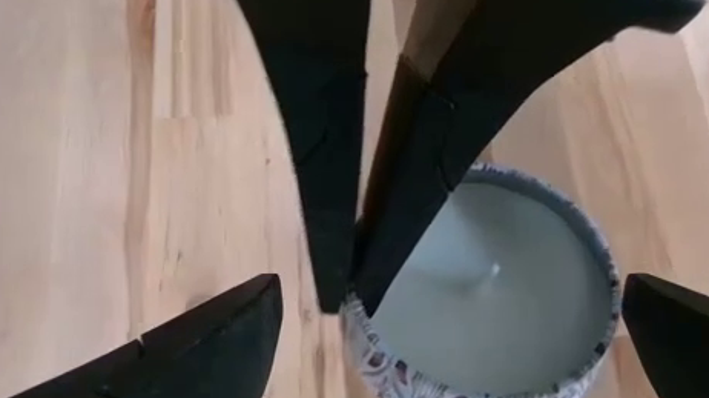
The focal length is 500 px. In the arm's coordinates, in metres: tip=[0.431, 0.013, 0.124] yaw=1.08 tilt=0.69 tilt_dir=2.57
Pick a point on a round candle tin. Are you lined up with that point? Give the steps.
Round candle tin: at (491, 306)
Going straight down, the gripper lands at: (465, 292)
Gap right in the picture ≈ 0.005 m
Gap up in the picture ≈ -0.004 m
Picture right, in the arm's axes = (cos(yaw), sin(yaw)) = (cos(1.08), sin(1.08)) = (0.471, 0.882)
Picture up, in the arm's axes = (-sin(yaw), cos(yaw)) = (-0.882, 0.471)
Move = gap right × picture right + gap up × picture up = 0.005 × (0.471, 0.882) + (-0.004) × (-0.882, 0.471) = (0.006, 0.003) m
Target = tip + move = (0.431, 0.013) + (0.006, 0.003) = (0.437, 0.016) m
Distance to move = √(0.006² + 0.003²) = 0.007 m
Lined up (within 0.02 m)? 0.007 < 0.02, so yes
